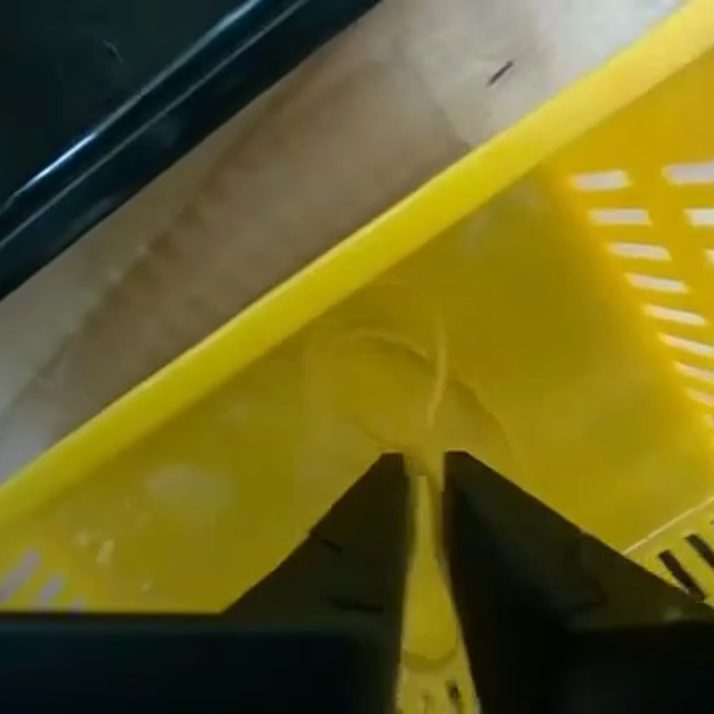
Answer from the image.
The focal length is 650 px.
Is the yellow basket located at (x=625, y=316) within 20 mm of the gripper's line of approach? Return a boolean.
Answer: False
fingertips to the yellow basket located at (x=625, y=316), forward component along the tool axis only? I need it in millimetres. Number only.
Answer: 25
